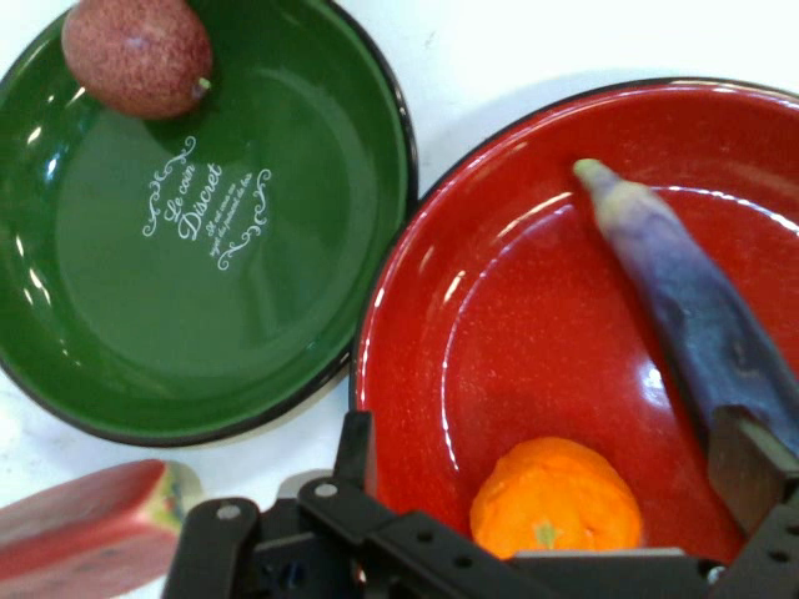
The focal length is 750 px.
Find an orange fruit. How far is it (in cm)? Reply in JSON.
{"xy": [556, 498], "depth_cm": 27.1}
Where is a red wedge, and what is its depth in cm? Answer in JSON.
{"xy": [86, 517], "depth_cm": 28.2}
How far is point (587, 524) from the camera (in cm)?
26.8
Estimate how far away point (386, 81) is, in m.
0.331
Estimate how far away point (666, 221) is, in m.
0.294
